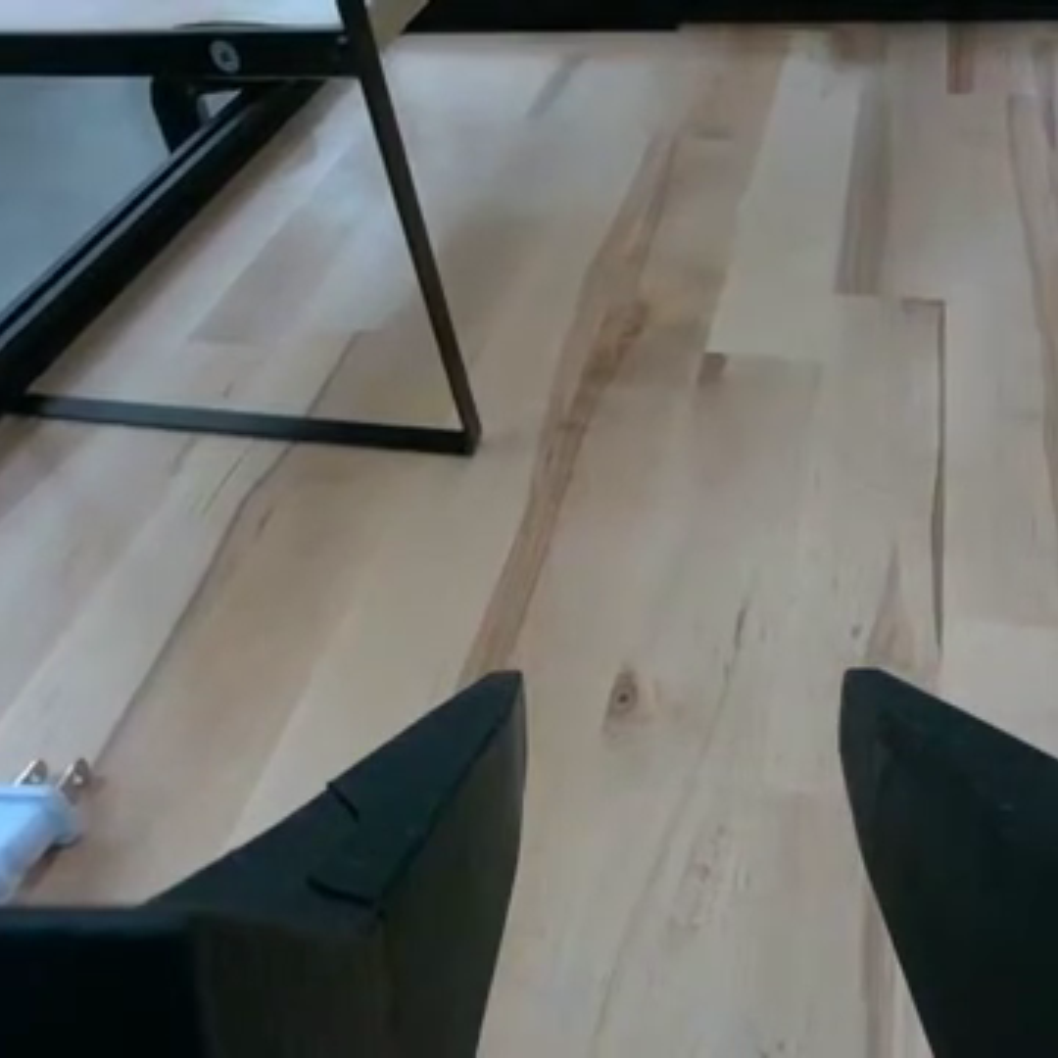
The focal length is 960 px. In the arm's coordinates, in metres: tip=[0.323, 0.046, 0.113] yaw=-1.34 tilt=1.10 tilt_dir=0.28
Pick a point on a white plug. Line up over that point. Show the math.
White plug: at (27, 821)
Going straight down, the gripper lands at: (710, 1033)
Offset right in the image ≈ -0.165 m
Offset up in the image ≈ 0.046 m
Image right, in the arm's axes = (cos(yaw), sin(yaw)) = (cos(-1.34), sin(-1.34)) = (0.229, -0.973)
Image up, in the arm's axes = (-sin(yaw), cos(yaw)) = (0.973, 0.229)
Move = offset right × image right + offset up × image up = -0.165 × (0.229, -0.973) + 0.046 × (0.973, 0.229) = (0.007, 0.171) m
New position = tip + move = (0.323, 0.046) + (0.007, 0.171) = (0.330, 0.217) m
Length of the move = √(0.007² + 0.171²) = 0.171 m
Lined up before moving (within 0.02 m)? 0.171 ≥ 0.02, so no
